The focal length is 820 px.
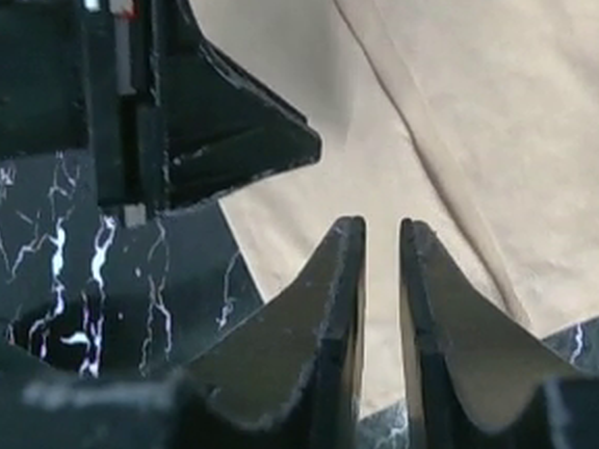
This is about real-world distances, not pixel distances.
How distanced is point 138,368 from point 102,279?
0.179 feet

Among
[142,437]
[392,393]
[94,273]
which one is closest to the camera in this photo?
[142,437]

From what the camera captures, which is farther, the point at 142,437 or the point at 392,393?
the point at 392,393

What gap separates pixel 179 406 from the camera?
42mm

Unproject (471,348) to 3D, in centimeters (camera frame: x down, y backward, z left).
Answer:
(1.3, -8.7, -1.8)

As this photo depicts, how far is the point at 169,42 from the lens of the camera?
287 millimetres

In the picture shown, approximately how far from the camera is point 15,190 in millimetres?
521

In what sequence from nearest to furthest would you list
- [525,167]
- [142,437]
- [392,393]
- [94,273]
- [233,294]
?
[142,437]
[525,167]
[392,393]
[233,294]
[94,273]

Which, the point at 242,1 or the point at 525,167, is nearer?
the point at 525,167

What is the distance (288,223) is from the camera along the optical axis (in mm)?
407

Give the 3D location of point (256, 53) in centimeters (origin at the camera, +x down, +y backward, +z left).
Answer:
(-8.6, -40.5, 2.1)

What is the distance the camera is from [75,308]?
50.4cm

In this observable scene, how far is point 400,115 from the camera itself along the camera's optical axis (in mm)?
366

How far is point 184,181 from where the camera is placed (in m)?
0.324

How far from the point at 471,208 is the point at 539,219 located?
0.031m

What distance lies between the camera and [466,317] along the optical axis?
0.318 feet

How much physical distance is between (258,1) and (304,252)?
4.97 inches

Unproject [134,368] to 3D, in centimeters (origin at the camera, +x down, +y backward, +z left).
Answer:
(8.0, -48.3, 9.2)

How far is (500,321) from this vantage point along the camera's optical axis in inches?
3.79

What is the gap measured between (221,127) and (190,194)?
2.9cm

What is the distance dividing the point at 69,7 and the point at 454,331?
231 mm

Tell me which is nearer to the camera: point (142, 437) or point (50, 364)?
point (142, 437)
